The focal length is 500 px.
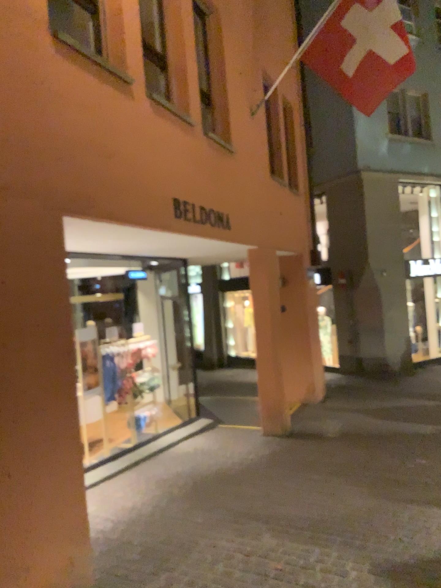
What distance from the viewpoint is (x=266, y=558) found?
3.27m

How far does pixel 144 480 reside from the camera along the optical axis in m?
4.80

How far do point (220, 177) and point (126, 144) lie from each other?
1.61 metres

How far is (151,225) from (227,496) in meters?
2.47

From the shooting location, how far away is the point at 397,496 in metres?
4.31

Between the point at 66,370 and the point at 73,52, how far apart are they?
1.84 m

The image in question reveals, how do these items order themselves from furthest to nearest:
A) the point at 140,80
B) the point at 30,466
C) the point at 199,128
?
the point at 199,128 > the point at 140,80 > the point at 30,466

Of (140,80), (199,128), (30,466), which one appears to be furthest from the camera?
(199,128)

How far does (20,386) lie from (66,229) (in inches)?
36.9

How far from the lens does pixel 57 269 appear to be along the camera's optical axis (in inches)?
103

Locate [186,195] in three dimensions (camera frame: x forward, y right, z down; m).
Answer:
(4.19, -0.28, -0.78)

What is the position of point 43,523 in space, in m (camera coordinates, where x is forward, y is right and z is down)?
(2.40, -0.85, 1.14)

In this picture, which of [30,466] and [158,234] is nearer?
[30,466]

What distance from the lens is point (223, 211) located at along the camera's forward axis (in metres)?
4.85

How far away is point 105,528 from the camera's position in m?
3.73

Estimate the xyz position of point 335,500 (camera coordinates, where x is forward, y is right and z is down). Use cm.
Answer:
(424, 99, 182)

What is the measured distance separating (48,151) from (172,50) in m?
2.41

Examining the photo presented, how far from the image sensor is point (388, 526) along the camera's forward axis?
3.73 metres

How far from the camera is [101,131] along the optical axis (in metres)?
3.13

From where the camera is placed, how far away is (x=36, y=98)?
2598 millimetres

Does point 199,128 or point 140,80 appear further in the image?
point 199,128

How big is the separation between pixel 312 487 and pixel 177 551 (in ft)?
5.46
